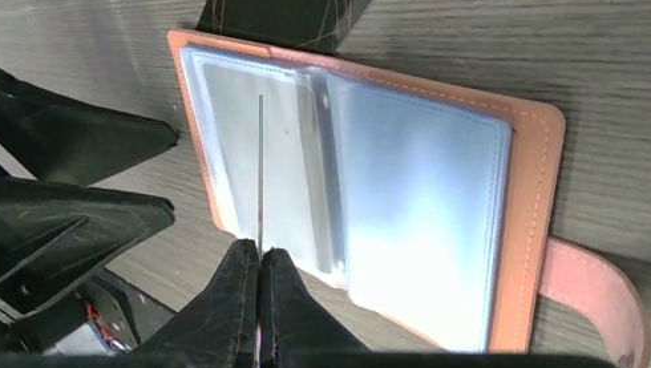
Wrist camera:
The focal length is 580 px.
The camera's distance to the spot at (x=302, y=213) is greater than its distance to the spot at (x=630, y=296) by 8.0 cm.
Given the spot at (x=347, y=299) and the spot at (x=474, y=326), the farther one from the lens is the spot at (x=347, y=299).
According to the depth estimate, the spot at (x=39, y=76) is 37.5 cm from the camera.
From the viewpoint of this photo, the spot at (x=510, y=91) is 15.5 cm away.
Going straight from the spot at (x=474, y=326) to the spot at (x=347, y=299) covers 7.1 cm.
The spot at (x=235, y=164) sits 24.5 cm from the camera.
